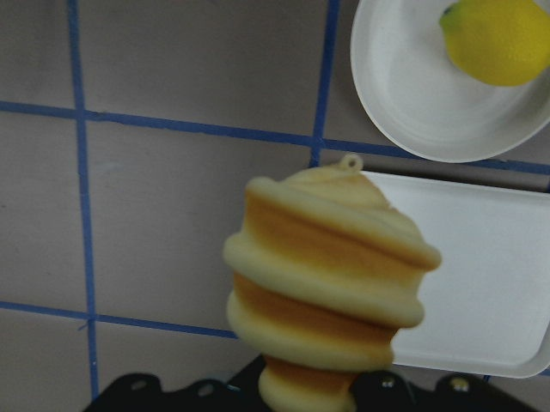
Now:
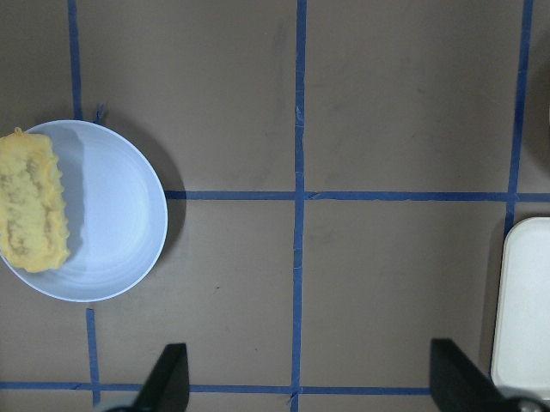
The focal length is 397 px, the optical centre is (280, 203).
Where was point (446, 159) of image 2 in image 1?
[243, 89]
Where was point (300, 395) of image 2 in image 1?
[96, 322]
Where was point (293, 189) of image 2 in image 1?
[73, 106]
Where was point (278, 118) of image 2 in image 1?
[50, 19]
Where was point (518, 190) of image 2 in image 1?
[325, 136]
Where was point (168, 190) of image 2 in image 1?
out of view
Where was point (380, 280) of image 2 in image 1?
[172, 216]
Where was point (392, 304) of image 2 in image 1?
[185, 243]
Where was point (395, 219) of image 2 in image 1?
[187, 152]
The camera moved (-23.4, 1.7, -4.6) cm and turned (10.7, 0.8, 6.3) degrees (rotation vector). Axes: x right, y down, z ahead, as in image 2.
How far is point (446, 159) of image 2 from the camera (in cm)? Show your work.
Match in image 1: (243, 89)
Lens distortion: small
Corrected for the turn = (243, 89) rotated by (-10.7, -0.8, -6.3) degrees = (231, 171)
Parallax in x = 231 - 446 = -215 px
Pixels from centre = 231 - 280 = -49 px
Depth = (focal length × move right - pixels from centre × move ahead) / parallax = (397 × (-23.4) - (-49) × (-4.6)) / (-215) = (-9289.8 - 225.4) / (-215) = -9515.2 / (-215) = 44.3 cm
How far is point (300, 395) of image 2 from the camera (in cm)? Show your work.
Match in image 1: (96, 322)
Lens distortion: small
Corrected for the turn = (96, 322) rotated by (-10.7, -0.8, -6.3) degrees = (93, 432)
Parallax in x = 93 - 300 = -207 px
Pixels from centre = 93 - 280 = -187 px
Depth = (focal length × move right - pixels from centre × move ahead) / parallax = (397 × (-23.4) - (-187) × (-4.6)) / (-207) = (-9289.8 - 860.2) / (-207) = -10150 / (-207) = 49.0 cm
